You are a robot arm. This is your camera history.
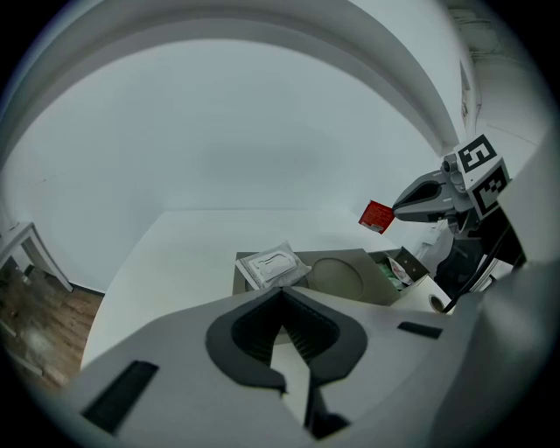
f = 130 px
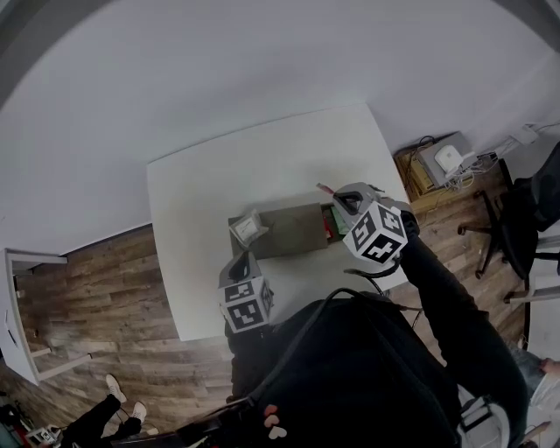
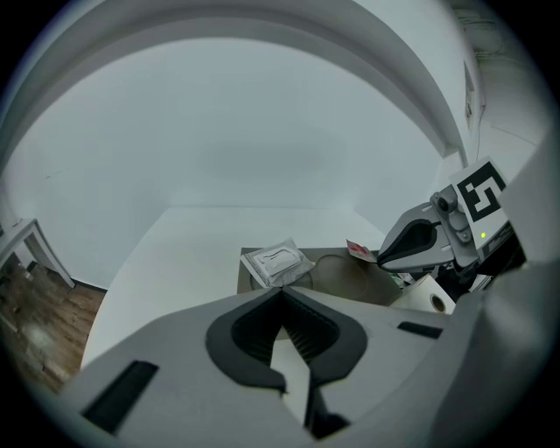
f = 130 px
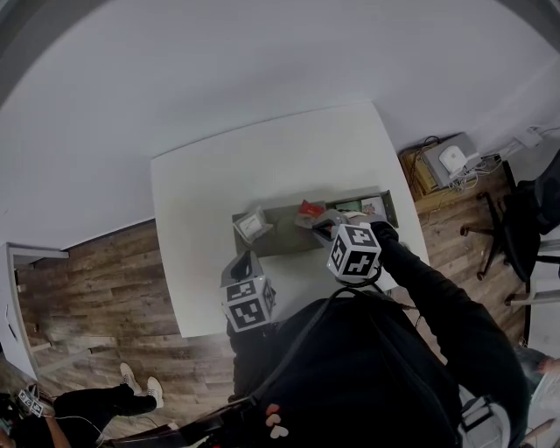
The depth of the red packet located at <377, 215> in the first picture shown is twenty-one centimetres.
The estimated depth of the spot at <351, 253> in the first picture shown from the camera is twenty-three centimetres.
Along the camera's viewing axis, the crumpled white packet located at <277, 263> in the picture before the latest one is sixteen centimetres out.
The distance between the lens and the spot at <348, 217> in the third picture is fifty-three centimetres.
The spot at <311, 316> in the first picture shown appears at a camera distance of seven centimetres.
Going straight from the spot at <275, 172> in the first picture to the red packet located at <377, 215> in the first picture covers thirty-three centimetres.
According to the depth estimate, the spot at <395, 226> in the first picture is fifty centimetres from the camera.
